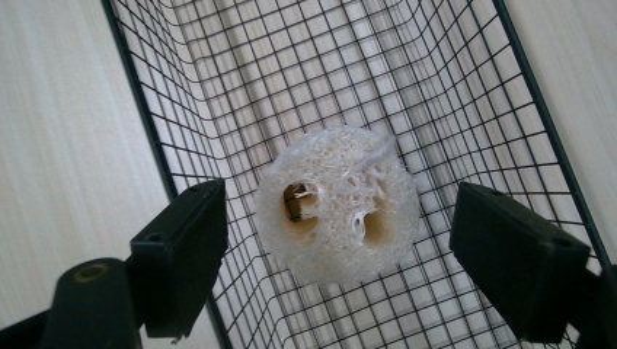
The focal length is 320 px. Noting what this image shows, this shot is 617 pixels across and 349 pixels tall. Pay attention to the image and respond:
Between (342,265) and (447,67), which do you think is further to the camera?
(447,67)

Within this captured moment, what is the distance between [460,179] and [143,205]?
7.96 inches

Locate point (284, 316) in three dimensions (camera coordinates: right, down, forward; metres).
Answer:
(-0.015, 0.089, 0.198)

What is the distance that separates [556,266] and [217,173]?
0.178 meters

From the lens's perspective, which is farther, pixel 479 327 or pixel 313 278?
pixel 479 327

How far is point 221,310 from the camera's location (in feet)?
0.654

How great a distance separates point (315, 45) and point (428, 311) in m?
0.182

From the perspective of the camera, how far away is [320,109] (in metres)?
0.201

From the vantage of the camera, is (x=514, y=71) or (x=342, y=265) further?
(x=514, y=71)

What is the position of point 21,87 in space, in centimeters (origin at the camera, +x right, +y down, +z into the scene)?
(-19.0, -5.7, 20.9)

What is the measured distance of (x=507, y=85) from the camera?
198 millimetres

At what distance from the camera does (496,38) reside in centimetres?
19.9

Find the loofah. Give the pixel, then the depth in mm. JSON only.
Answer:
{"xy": [338, 208], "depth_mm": 119}

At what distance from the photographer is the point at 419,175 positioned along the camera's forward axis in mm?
198

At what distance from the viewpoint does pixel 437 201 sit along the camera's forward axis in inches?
7.75

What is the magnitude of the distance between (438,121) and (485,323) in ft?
0.422

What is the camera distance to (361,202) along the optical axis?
0.118 m

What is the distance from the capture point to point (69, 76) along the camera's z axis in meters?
0.208
